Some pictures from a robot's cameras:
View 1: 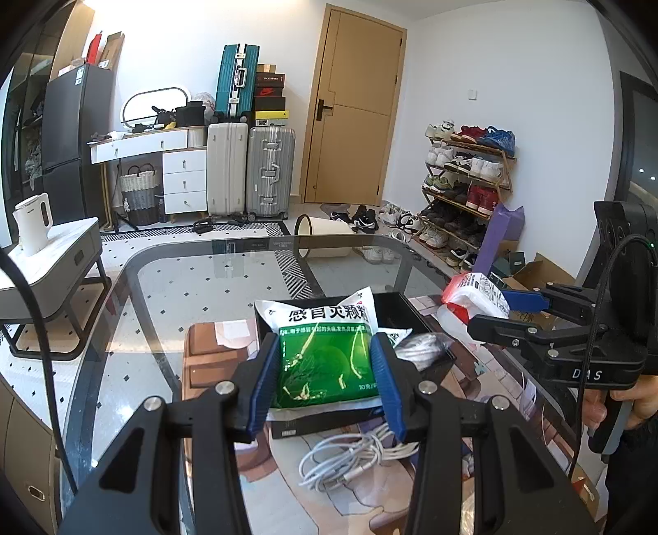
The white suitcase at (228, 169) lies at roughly 1.61 m from the camera.
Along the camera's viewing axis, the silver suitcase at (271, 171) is 1.71 m out.
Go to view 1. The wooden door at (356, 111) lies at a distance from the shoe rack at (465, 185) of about 1.32 m.
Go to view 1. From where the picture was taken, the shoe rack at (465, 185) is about 1.51 m away.
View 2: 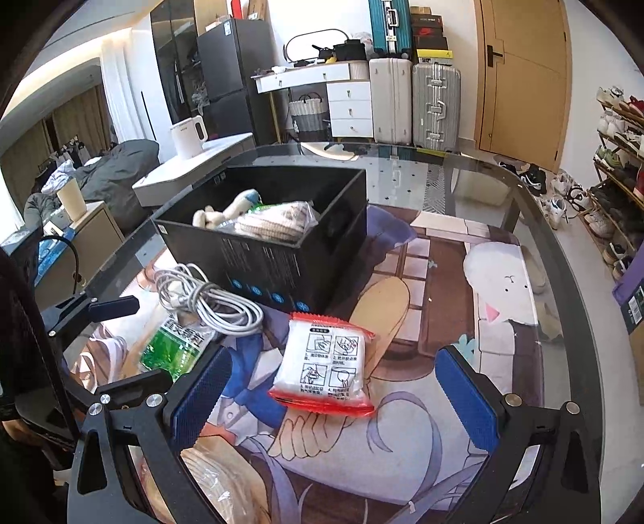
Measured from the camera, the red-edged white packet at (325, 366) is 0.14 m away.
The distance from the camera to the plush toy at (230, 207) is 0.24 m.
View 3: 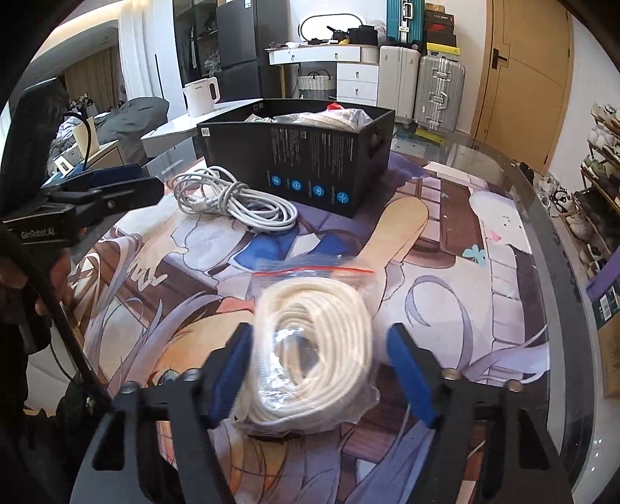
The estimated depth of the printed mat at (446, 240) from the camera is 0.18 m.
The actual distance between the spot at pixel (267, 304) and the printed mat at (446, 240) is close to 0.15 m.
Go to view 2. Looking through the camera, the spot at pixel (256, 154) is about 0.58 m away.
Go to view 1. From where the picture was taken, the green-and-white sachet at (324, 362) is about 0.11 m away.
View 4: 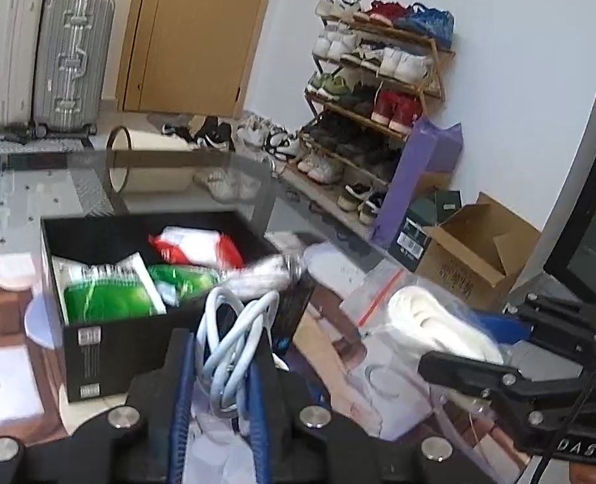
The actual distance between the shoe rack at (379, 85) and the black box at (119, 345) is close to 1.72 m.
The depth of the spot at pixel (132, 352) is 0.21 m.
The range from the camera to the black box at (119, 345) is 0.20 m.
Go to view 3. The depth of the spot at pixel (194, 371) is 0.07 m.
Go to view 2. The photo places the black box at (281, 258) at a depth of 0.15 m.
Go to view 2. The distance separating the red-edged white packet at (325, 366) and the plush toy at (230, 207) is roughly 0.19 m.
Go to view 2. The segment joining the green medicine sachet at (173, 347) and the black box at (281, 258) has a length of 0.12 m.
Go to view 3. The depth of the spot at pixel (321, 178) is 0.18 m.
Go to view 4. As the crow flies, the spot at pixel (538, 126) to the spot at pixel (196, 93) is 2.08 m.
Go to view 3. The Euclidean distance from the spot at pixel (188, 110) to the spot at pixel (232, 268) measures 1.41 m.
